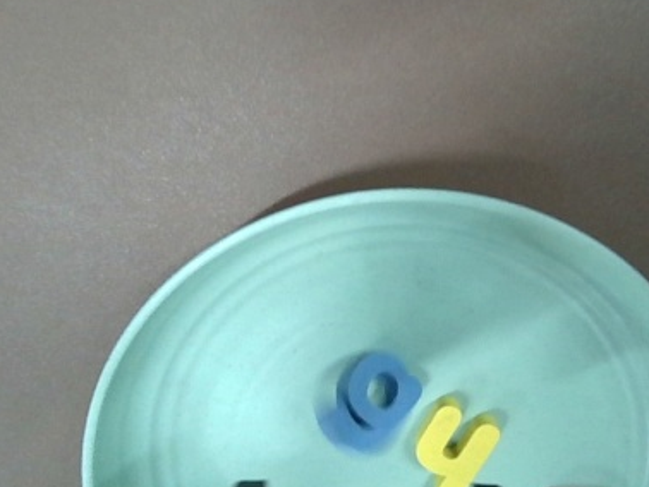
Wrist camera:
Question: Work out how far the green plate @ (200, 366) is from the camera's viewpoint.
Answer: 21.2 cm.

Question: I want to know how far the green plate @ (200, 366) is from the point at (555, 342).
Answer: 11.1 cm.

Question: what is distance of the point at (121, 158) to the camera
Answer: 21.0 cm.

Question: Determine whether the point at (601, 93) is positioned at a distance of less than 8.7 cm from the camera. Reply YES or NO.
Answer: NO.

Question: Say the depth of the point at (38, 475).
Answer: 24.2 cm.

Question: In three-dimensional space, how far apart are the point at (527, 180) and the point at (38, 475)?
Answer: 19.5 cm.

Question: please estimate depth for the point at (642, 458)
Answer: 20.3 cm.

